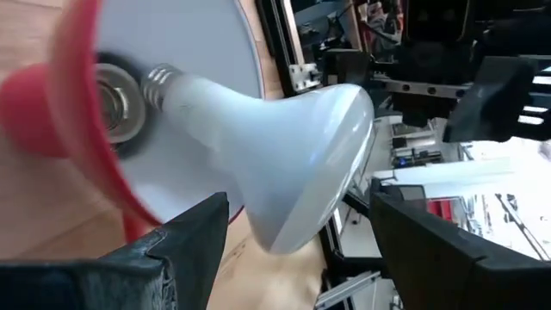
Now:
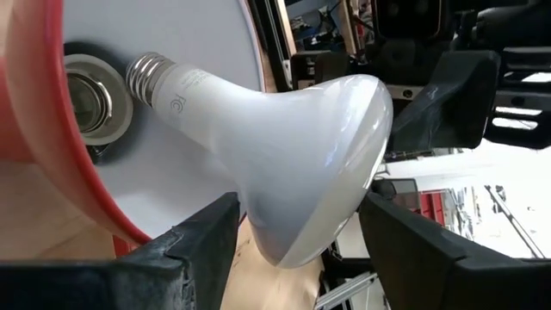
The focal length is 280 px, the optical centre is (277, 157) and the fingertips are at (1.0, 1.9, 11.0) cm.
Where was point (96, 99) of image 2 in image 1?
[114, 103]
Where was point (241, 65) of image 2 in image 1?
[242, 73]
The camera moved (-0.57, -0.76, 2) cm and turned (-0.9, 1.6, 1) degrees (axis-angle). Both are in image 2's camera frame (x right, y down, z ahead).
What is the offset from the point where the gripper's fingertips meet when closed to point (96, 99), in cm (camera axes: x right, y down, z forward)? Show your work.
Same point in image 1: (114, 103)
Lens distortion: small
Without the rotation = (114, 103) rotated by (0.9, -1.6, -1) degrees = (102, 100)
Shift in x = 102 - 96 = 6 px, too small to triangulate
Depth ≈ 16.9 cm
Right of the camera = (x - centre x) · depth / focal length = (96 - 277) · 16.9 / 280 = -10.9 cm
Down from the camera = (y - centre y) · depth / focal length = (99 - 157) · 16.9 / 280 = -3.5 cm
From the fingertips = (right, down, depth) - fingertips = (-10.9, -3.5, 16.9) - (1.0, 1.9, 11.0) = (-11.9, -5.4, 5.9) cm
If I closed now, would that point be between the fingertips? no
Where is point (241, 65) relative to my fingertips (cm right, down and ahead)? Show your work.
Same point in image 1: (242, 73)
Lens distortion: small
Without the rotation = (242, 73) rotated by (0.9, -1.6, -1) degrees = (232, 69)
Shift in x = 232 - 241 = -9 px, too small to triangulate
Depth ≈ 19.2 cm
Right of the camera = (x - centre x) · depth / focal length = (241 - 277) · 19.2 / 280 = -2.5 cm
Down from the camera = (y - centre y) · depth / focal length = (65 - 157) · 19.2 / 280 = -6.3 cm
From the fingertips = (right, down, depth) - fingertips = (-2.5, -6.3, 19.2) - (1.0, 1.9, 11.0) = (-3.5, -8.2, 8.2) cm
If I closed now, would that point be between the fingertips? no
